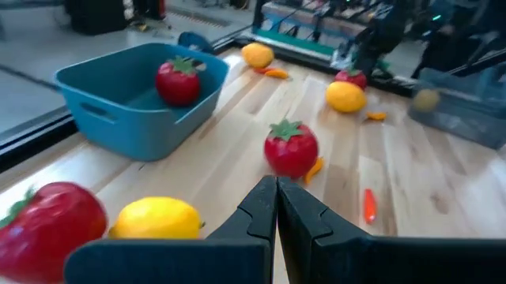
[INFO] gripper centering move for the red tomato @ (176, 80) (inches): left by 5.0, up by 0.6
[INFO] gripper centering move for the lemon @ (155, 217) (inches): left by 3.4, down by 2.6
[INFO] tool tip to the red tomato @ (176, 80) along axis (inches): 11.5
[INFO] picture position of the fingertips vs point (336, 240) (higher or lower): higher
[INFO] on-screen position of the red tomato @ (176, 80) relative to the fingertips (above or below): above
